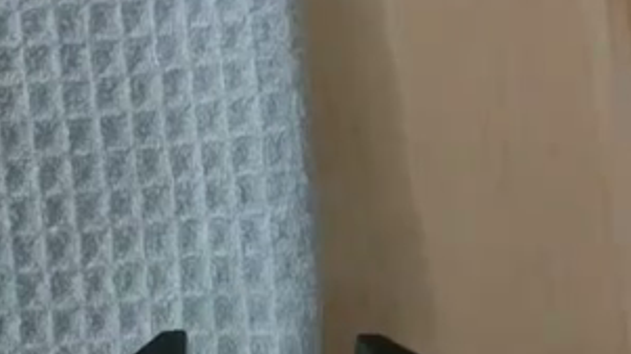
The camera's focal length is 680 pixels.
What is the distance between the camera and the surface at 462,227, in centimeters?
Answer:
15.6 centimeters
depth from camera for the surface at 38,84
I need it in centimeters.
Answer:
12.5 centimeters
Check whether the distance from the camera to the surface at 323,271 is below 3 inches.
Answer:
nope
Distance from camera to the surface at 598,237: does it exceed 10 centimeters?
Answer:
yep
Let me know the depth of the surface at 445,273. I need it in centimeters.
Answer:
15.4 centimeters
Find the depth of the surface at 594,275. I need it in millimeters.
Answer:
162 millimeters
